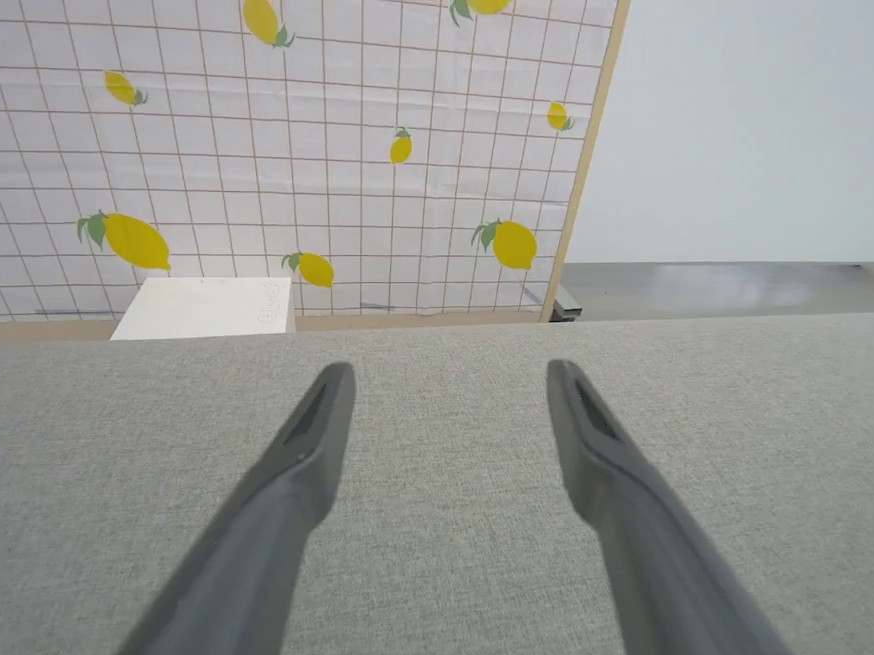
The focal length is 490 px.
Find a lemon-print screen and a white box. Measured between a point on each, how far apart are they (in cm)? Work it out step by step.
Lemon-print screen: pixel (192, 150), depth ≈ 66.7 cm
White box: pixel (207, 306), depth ≈ 71.9 cm
Gap in the image plane ≈ 21.2 cm
Depth gap = 71.9 - 66.7 = 5.2 cm
Straight-line distance = √(gap in the image plane² + depth gap²) = √(21.2² + 5.2²) = 21.8 cm
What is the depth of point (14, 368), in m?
0.27
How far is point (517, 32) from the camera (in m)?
0.66
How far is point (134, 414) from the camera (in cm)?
23.8
